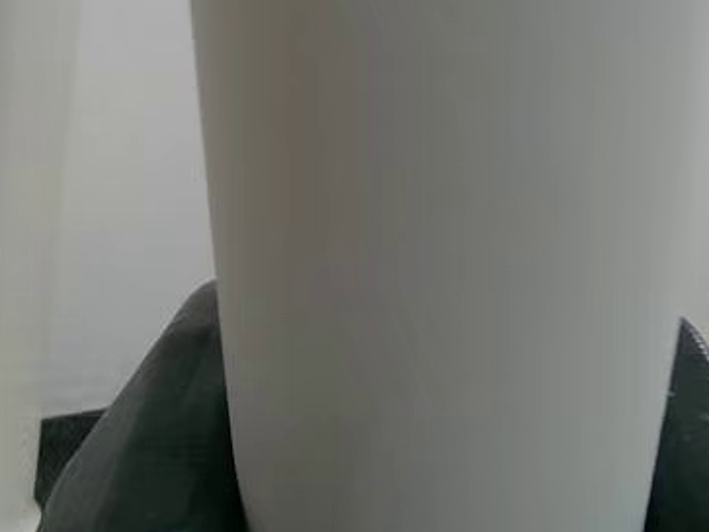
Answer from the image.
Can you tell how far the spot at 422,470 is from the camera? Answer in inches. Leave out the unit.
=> 2.1
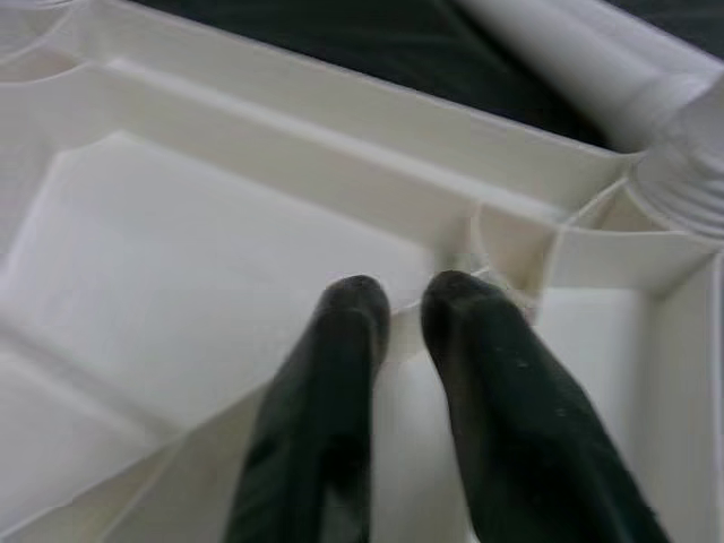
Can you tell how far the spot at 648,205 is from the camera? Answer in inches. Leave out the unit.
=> 6.1
